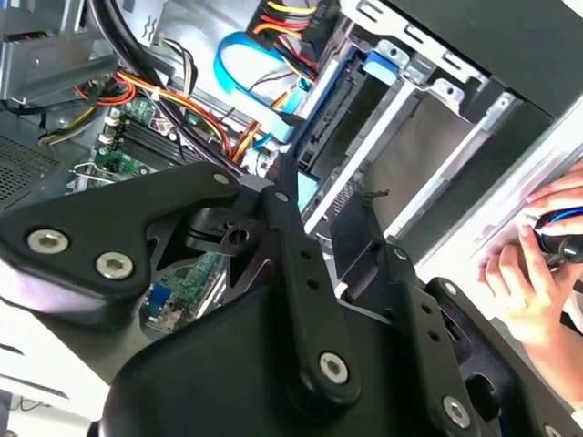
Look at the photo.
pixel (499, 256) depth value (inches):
16.2
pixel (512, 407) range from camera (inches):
3.3
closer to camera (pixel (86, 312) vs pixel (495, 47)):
pixel (86, 312)
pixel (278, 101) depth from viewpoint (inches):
10.9
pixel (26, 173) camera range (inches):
12.1
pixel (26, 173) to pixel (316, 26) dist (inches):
11.4
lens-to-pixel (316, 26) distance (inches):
5.8
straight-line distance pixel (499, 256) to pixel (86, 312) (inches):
17.5
